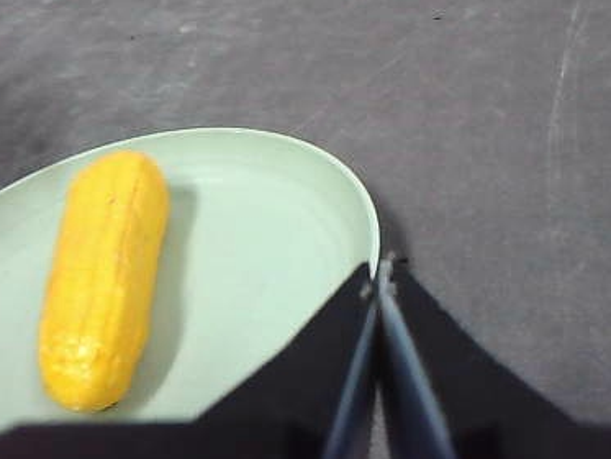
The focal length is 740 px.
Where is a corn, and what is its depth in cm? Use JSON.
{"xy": [113, 222], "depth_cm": 29.7}
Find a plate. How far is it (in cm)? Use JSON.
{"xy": [274, 222], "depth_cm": 33.7}
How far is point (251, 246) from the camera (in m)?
0.327
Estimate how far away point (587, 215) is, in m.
0.324
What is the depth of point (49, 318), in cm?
26.0
